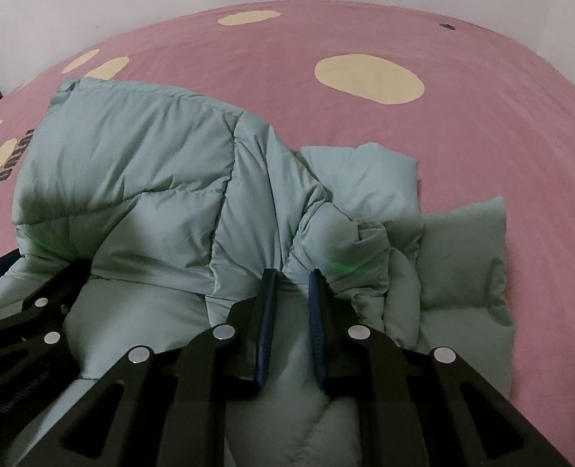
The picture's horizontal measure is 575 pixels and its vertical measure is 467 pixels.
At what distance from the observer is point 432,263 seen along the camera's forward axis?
0.369ft

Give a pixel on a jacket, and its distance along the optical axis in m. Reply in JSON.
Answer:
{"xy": [151, 174], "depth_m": 0.118}

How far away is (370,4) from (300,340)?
635mm

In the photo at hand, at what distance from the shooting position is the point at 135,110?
4.55 inches

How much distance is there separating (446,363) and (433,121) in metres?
0.188

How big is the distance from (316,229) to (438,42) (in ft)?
1.355

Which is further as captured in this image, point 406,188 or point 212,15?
point 212,15

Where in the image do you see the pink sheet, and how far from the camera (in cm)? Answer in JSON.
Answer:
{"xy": [519, 138], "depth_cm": 17.7}

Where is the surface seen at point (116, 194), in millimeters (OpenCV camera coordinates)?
(-85, -18, 118)

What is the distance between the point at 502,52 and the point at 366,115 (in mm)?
485

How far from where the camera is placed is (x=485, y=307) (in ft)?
0.339

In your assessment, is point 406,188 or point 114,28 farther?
point 114,28

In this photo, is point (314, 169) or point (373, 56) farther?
point (373, 56)

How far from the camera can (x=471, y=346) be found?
0.095m

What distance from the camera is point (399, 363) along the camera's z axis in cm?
6.4

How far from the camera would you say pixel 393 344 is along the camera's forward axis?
71mm

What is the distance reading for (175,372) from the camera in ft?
0.216

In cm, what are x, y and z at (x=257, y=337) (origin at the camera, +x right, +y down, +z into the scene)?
(-0.9, 3.1, 7.8)

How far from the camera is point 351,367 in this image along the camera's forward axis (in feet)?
0.225
